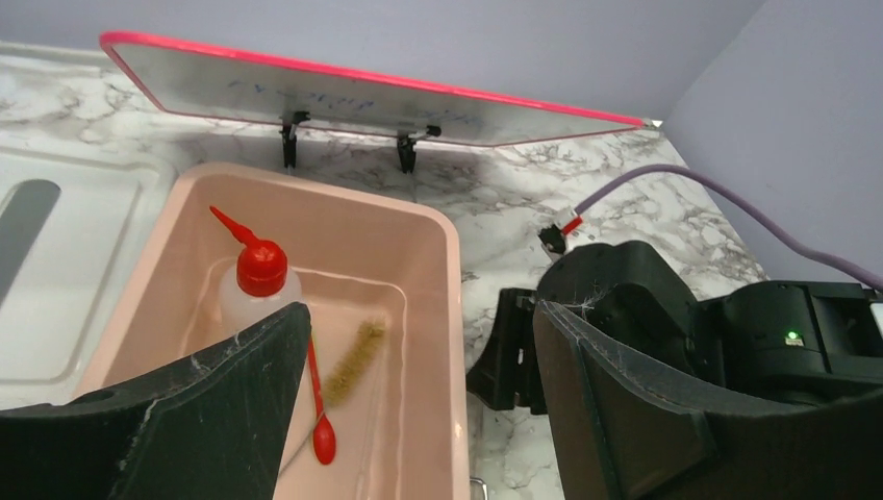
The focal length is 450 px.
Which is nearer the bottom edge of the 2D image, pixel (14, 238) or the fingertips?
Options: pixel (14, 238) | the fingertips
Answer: the fingertips
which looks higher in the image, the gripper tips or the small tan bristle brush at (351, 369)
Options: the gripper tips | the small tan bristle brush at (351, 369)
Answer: the gripper tips
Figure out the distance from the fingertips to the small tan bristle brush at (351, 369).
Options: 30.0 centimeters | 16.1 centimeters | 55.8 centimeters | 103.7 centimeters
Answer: 30.0 centimeters
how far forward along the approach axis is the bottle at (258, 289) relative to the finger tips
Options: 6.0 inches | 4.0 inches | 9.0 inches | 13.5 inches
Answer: 4.0 inches
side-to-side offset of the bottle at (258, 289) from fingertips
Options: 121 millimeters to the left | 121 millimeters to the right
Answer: 121 millimeters to the left
